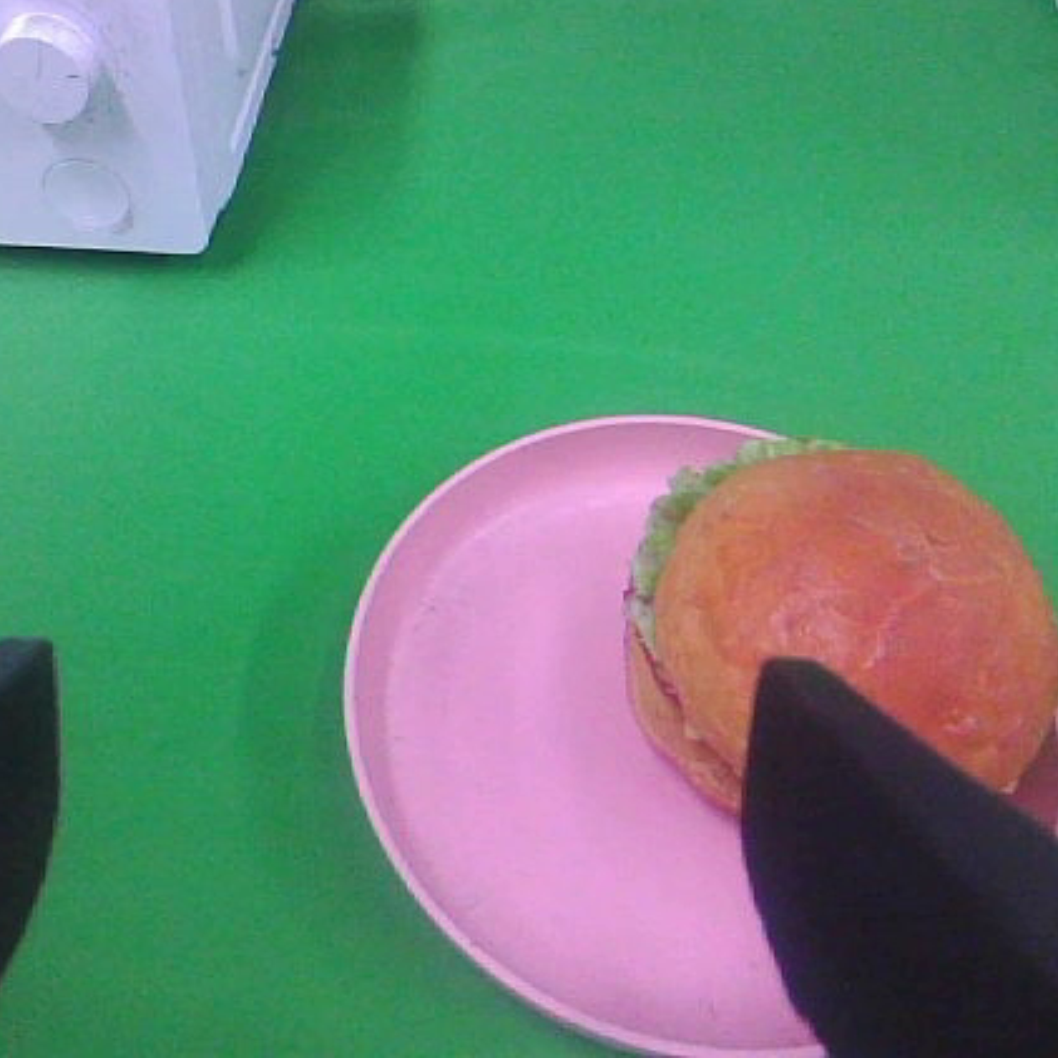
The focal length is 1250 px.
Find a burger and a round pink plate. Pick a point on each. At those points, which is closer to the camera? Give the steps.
Burger: at (845, 604), depth ≈ 30.7 cm
Round pink plate: at (491, 707), depth ≈ 39.1 cm
Compare the depths: 30.7 < 39.1
Answer: burger
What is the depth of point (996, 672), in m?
0.296
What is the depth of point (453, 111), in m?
0.630
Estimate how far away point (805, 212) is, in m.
0.571
